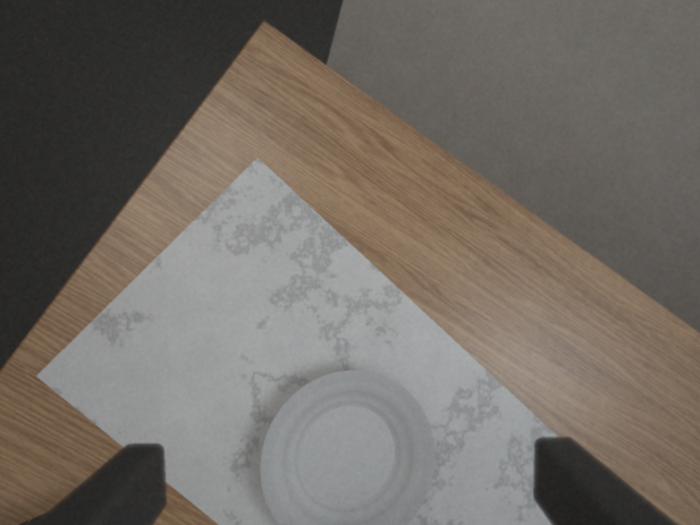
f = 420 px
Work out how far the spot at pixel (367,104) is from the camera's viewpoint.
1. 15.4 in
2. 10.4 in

1. 15.4 in

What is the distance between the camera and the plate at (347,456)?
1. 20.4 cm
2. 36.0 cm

2. 36.0 cm

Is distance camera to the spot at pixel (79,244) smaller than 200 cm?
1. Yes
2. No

1. Yes

